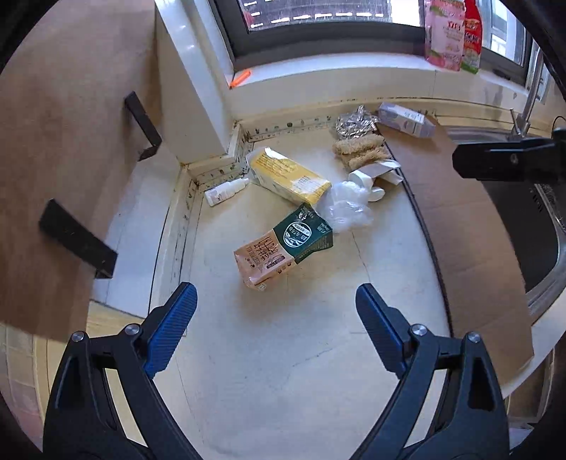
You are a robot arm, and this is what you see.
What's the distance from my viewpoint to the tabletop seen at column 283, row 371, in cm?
Somewhere near 24.0 cm.

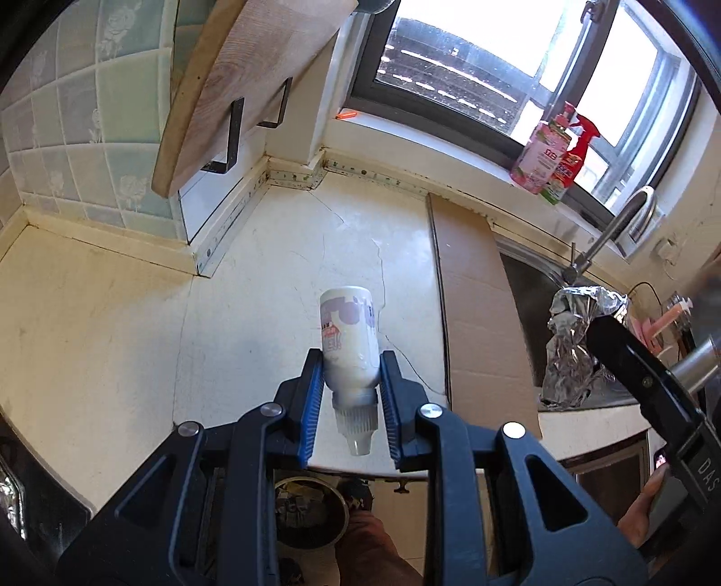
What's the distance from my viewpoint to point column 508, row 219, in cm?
Somewhere near 67.4 cm.

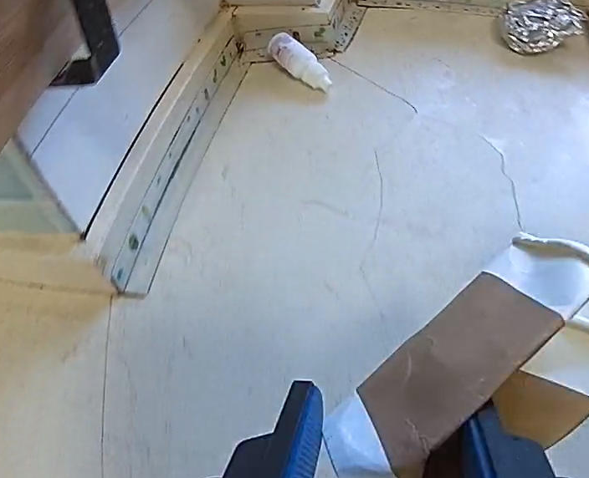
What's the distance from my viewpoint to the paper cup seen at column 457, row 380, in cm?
Somewhere near 10.9 cm.

